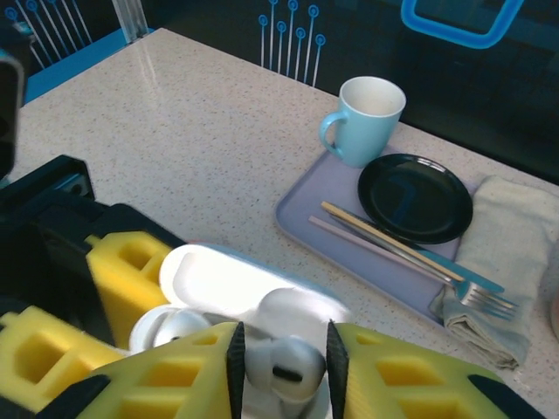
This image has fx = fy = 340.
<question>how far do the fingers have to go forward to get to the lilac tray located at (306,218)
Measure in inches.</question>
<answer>Counting only the direction the gripper points, the lilac tray located at (306,218) is ahead of the jaw tips by 12.8in.</answer>
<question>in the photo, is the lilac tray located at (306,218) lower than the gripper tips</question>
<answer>No.</answer>
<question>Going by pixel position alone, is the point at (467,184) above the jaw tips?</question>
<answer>Yes.</answer>
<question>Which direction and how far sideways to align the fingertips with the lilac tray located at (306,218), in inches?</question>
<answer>To line the gripper up with the lilac tray located at (306,218), it needs to move 1.2in to the right.</answer>
